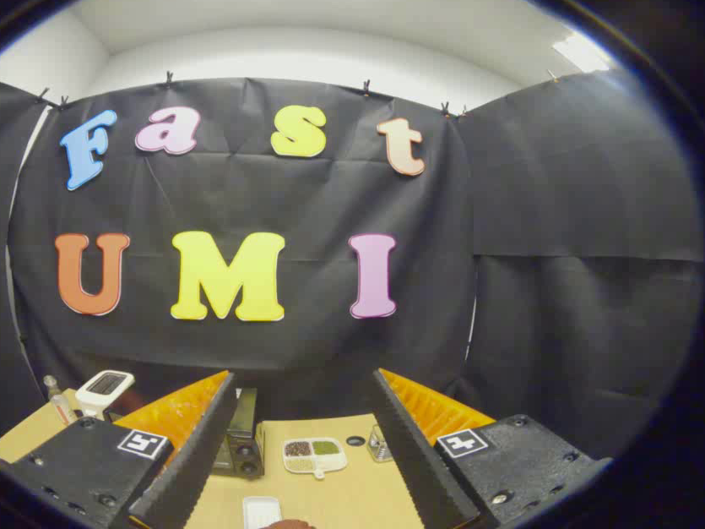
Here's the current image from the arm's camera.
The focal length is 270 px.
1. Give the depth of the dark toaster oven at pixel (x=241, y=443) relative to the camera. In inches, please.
14.3
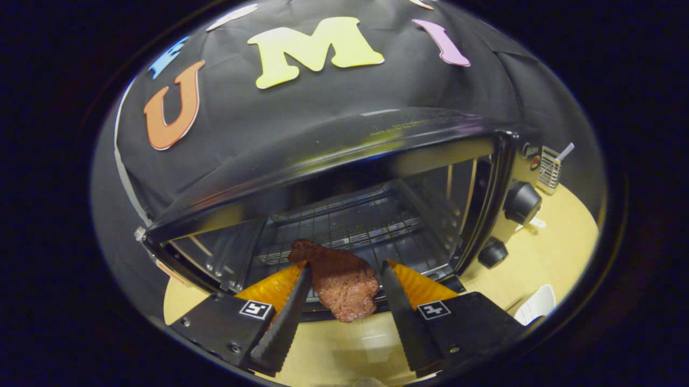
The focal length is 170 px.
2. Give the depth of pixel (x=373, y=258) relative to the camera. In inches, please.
7.7
